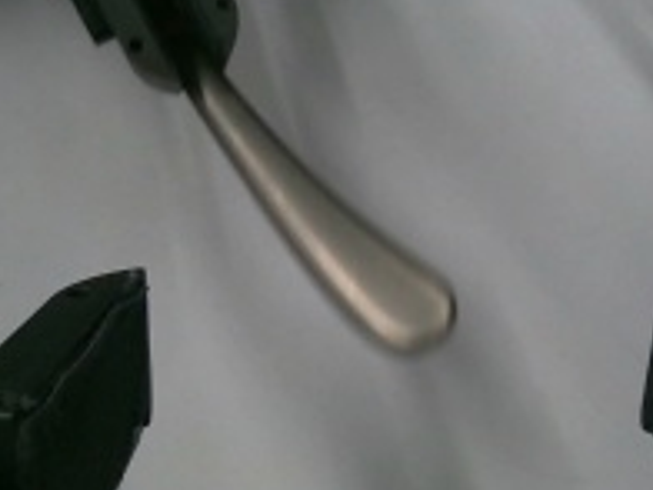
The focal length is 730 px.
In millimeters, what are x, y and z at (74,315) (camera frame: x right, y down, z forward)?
(-29, 8, 83)

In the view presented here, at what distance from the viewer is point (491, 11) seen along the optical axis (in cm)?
23.6

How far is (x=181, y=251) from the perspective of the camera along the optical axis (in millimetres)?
206

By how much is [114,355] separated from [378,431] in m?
0.099

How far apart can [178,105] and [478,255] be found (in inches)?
4.37

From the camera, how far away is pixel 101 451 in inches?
3.14

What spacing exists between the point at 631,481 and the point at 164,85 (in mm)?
138

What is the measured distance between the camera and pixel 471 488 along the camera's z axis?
160 millimetres

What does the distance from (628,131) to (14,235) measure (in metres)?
0.182

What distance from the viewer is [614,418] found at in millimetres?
162

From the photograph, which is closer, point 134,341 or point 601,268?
point 134,341

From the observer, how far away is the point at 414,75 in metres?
0.226

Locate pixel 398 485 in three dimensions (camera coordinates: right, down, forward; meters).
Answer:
(0.016, 0.055, 0.163)

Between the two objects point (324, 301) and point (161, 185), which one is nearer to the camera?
point (324, 301)

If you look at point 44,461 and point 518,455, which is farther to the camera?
point 518,455

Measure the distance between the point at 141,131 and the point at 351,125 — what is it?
68mm

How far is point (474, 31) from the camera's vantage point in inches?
9.14

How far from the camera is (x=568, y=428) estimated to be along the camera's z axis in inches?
6.41

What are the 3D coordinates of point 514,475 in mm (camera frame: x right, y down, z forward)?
(42, 51, 160)

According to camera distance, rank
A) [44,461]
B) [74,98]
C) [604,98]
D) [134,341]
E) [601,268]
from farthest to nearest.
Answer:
[74,98]
[604,98]
[601,268]
[134,341]
[44,461]

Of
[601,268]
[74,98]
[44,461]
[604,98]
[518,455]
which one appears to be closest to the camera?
[44,461]

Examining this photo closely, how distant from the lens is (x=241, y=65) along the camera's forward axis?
24.2 cm

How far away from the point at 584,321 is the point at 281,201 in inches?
3.20
